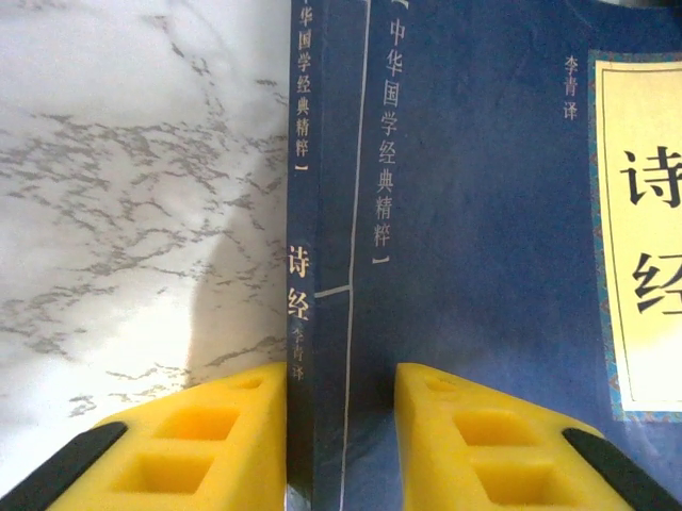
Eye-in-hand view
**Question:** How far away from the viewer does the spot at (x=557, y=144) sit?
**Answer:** 106 mm.

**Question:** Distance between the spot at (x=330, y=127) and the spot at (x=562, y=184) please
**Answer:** 70 mm.

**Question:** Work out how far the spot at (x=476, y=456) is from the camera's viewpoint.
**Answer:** 57 mm.

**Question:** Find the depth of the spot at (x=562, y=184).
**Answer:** 107 mm.

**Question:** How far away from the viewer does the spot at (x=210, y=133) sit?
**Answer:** 74 mm.

